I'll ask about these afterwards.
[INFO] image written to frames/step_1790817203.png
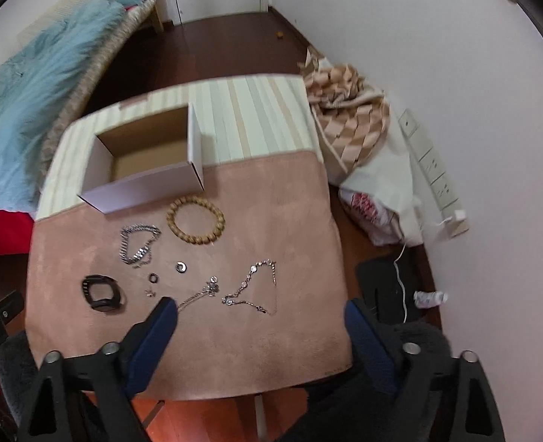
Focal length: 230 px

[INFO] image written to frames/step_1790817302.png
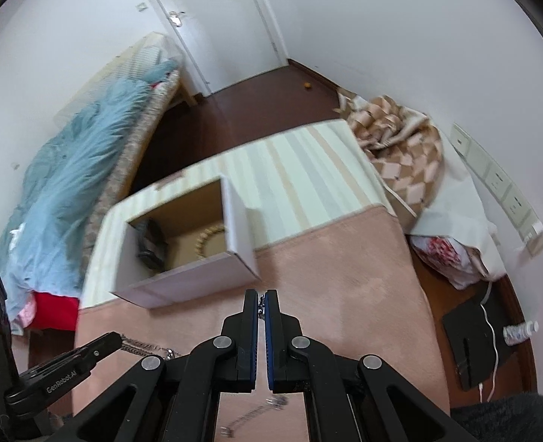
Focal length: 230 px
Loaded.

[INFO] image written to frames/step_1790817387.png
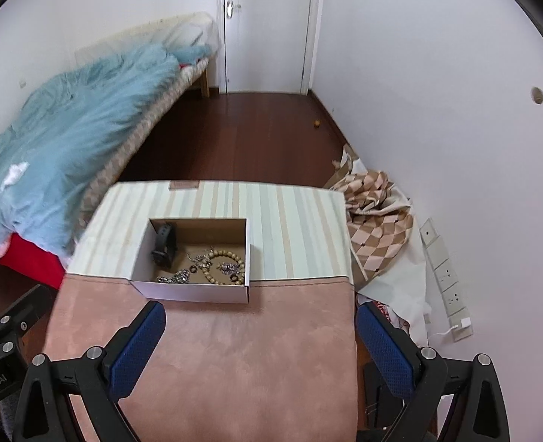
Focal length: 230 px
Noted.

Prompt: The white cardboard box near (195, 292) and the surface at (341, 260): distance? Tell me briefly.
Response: It comes to 26.8cm.

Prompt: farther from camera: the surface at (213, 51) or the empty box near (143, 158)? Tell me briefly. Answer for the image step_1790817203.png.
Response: Probably the surface at (213, 51).

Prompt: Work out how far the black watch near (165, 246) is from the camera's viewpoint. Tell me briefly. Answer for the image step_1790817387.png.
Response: I'd estimate 34.9cm.

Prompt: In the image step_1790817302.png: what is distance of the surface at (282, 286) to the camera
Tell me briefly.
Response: Depth: 25.4cm.

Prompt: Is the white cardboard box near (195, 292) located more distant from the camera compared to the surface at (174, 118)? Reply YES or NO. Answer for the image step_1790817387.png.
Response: NO

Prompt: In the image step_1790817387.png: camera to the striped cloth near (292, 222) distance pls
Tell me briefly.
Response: 47.0cm.

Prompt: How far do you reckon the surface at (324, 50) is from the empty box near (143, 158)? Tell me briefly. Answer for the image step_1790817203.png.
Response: About 125.4cm apart.

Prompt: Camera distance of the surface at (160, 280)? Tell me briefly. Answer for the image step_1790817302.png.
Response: About 22.5cm from the camera.

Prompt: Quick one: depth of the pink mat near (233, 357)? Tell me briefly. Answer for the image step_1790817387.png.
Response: 29.4cm or so.

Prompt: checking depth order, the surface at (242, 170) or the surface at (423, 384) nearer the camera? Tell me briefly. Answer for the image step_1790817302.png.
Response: The surface at (423, 384) is nearer the lens.

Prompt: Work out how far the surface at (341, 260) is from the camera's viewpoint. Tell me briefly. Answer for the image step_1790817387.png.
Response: Around 42.1cm.

